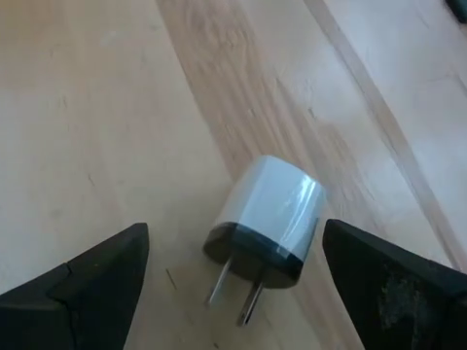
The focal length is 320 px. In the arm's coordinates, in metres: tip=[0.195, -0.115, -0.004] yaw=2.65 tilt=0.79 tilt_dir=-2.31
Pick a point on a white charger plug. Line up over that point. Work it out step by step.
White charger plug: pixel (272, 219)
Going straight down, the gripper lands at: (240, 232)
Error right in the picture ≈ 0.004 m
Error up in the picture ≈ 0.000 m
Picture right, in the arm's axes = (cos(yaw), sin(yaw)) = (cos(2.65), sin(2.65)) = (-0.882, 0.472)
Picture up, in the arm's axes = (-sin(yaw), cos(yaw)) = (-0.472, -0.882)
Move = error right * picture right + error up * picture up = 0.004 * (-0.882, 0.472) + 0.000 * (-0.472, -0.882) = (-0.004, 0.002) m
Target = tip + move = (0.195, -0.115) + (-0.004, 0.002) = (0.191, -0.113) m
Distance to move = sqrt((-0.004)^2 + 0.002^2) = 0.004 m
Lined up to begin with (within 0.02 m)? 0.004 < 0.02, so yes
